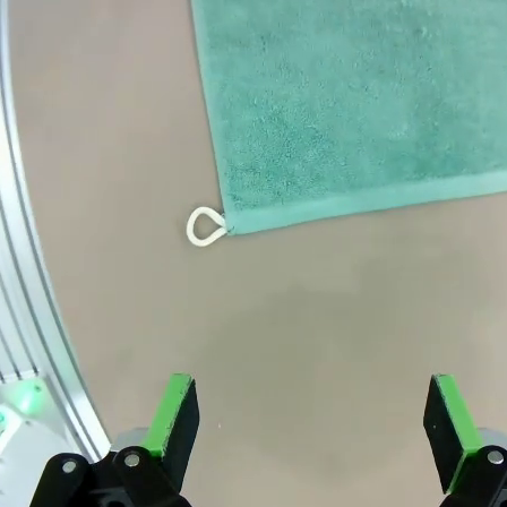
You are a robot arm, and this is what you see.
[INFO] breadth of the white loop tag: 1.1 inches
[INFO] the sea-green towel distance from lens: 11.7 inches
